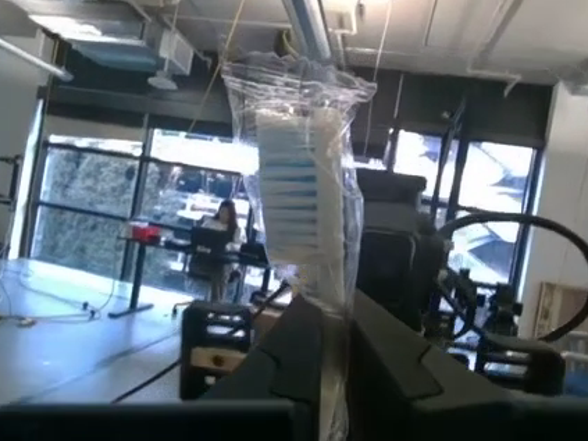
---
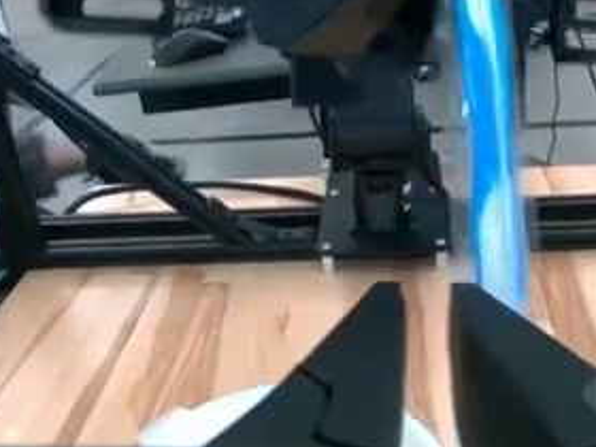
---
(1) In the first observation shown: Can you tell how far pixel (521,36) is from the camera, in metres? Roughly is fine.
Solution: ~3.6 meters
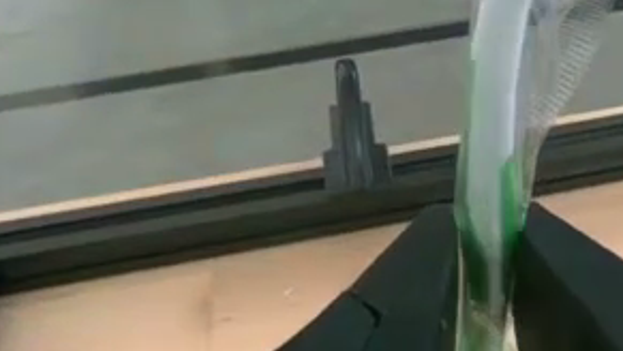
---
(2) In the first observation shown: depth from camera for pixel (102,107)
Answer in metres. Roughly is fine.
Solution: ~5.0 meters
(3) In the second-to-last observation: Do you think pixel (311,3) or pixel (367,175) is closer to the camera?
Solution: Pixel (311,3)
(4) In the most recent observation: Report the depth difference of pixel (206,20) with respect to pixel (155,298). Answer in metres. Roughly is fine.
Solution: ~1.9 meters
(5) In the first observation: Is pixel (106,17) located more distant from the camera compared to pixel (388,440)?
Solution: Yes
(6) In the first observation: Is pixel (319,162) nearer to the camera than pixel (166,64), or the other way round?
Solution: Pixel (319,162)
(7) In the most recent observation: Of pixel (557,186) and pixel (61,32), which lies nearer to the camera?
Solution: Pixel (557,186)
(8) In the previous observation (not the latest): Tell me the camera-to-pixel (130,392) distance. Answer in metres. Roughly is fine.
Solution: ~0.5 meters
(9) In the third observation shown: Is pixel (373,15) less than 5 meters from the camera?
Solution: Yes
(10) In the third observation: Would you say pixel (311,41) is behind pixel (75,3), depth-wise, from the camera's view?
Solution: No
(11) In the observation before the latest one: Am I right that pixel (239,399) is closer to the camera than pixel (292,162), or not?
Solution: Yes
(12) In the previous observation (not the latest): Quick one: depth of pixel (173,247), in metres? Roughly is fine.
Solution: ~0.7 meters
